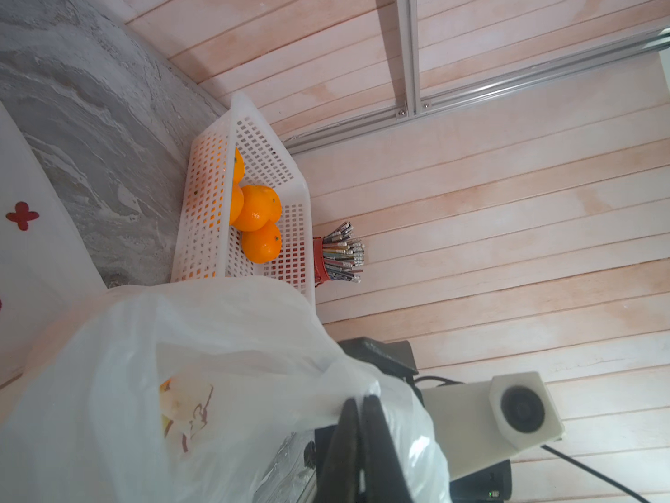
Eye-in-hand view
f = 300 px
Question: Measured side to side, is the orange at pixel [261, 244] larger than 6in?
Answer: no

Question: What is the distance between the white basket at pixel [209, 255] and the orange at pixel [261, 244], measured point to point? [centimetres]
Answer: about 17.2cm

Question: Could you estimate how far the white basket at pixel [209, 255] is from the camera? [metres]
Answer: about 0.347m

